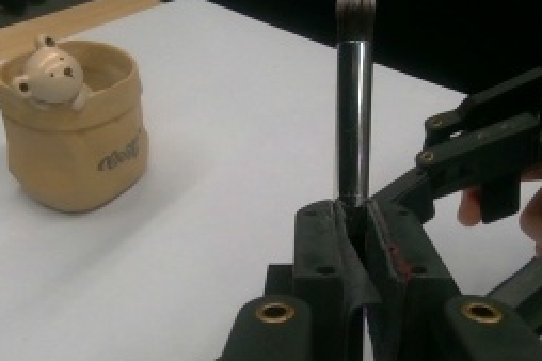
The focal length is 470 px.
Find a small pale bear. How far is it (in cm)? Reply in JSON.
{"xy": [50, 84], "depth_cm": 22.7}
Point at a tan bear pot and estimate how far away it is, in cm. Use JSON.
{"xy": [77, 148], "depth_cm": 26.2}
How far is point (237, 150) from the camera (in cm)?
36.7
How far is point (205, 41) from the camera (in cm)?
50.4
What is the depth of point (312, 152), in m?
0.381
